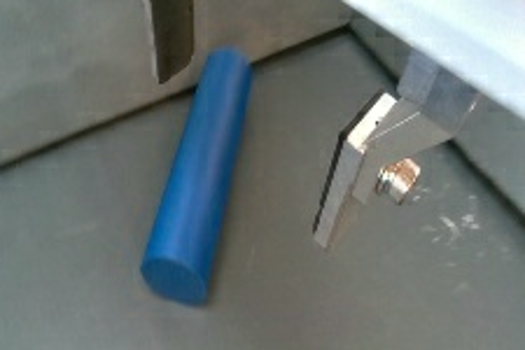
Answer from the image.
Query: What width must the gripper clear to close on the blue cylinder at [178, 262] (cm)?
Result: Approx. 3.6 cm.
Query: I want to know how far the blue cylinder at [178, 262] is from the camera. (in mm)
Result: Approx. 200 mm.
